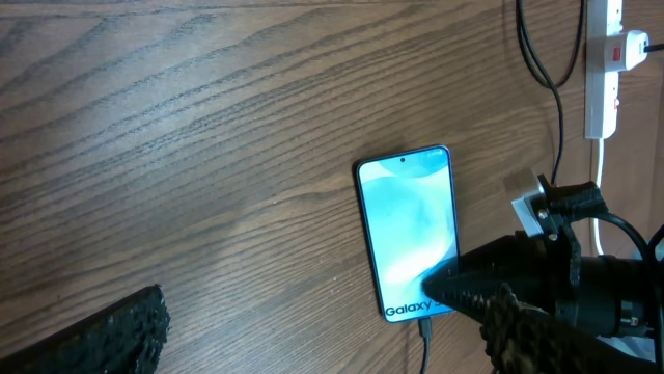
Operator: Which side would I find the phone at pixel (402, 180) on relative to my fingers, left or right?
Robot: Right
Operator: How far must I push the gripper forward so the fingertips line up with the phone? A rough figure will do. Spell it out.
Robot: Eighteen centimetres
